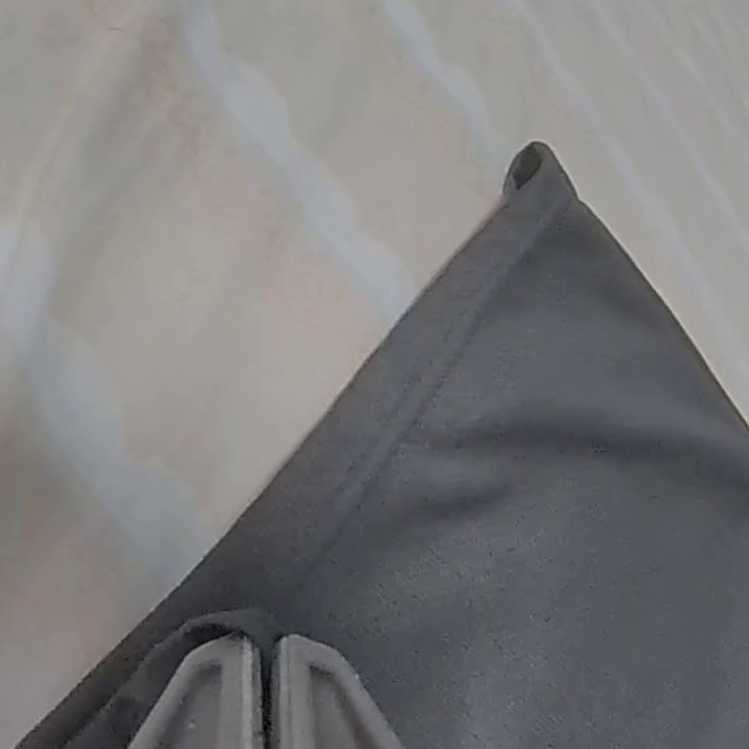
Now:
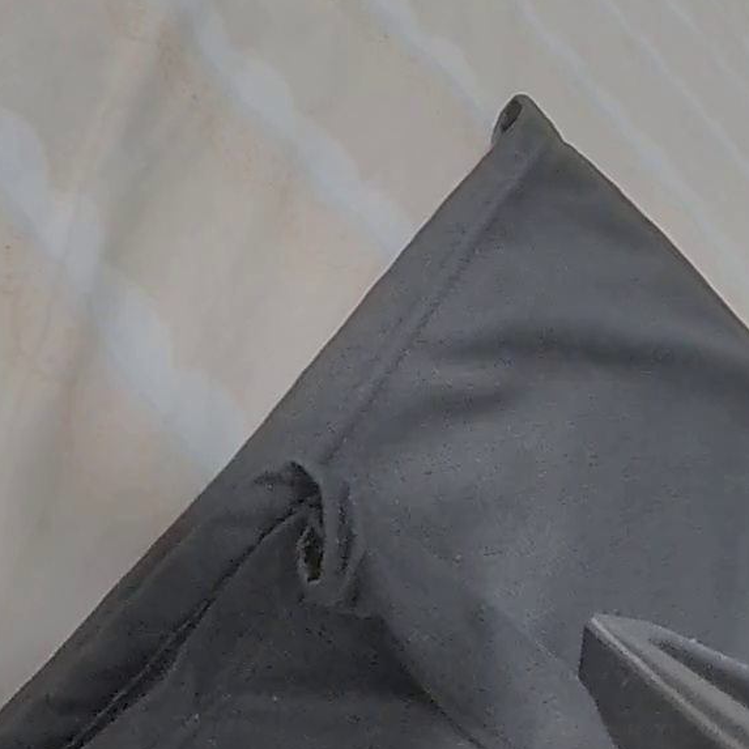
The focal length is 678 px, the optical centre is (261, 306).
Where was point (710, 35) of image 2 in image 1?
[715, 91]
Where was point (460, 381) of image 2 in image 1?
[454, 476]
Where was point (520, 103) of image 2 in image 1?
[538, 153]
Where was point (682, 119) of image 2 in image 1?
[687, 180]
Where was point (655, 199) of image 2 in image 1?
[658, 266]
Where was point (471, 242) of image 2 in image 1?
[477, 311]
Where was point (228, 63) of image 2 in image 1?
[219, 71]
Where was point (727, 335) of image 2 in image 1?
[722, 423]
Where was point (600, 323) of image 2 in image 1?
[603, 410]
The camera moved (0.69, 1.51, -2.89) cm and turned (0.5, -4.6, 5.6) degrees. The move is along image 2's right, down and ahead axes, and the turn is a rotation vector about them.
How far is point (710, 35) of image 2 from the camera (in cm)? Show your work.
Match in image 1: (715, 91)
Lens distortion: too large to triangulate
Estimated depth ≈ 35.9 cm
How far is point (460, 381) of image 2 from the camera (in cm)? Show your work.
Match in image 1: (454, 476)
Lens distortion: too large to triangulate
Estimated depth ≈ 17.0 cm
